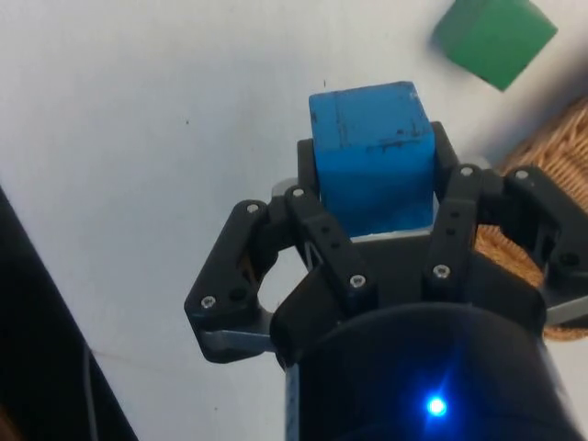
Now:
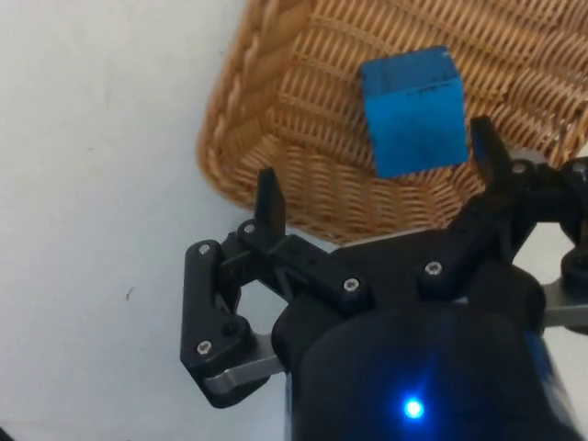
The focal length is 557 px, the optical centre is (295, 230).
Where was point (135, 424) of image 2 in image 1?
[229, 397]
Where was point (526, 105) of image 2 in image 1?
out of view
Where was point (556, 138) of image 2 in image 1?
out of view
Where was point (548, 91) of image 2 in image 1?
out of view
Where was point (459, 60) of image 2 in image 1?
out of view
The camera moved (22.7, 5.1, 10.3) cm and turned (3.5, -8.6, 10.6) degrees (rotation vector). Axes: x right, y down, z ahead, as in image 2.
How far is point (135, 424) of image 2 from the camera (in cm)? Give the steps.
Same point in image 1: (229, 397)
Lens distortion: small
Without the rotation = (229, 397) rotated by (-3.5, 8.6, -10.6) degrees = (348, 436)
Disparity in x = 348 − 135 = 213 px
Pixels from centre = 348 − 295 = 53 px
Depth = (focal length × move right − pixels from centre × move ahead) / disparity = (557 × 22.7 − 53 × 10.3) / 213 = (12643.9 − 545.9) / 213 = 12098 / 213 = 56.8 cm
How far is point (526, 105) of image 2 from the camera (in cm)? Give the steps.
Same point in image 1: out of view, so can't triangulate
Depth ≈ 32.7 cm
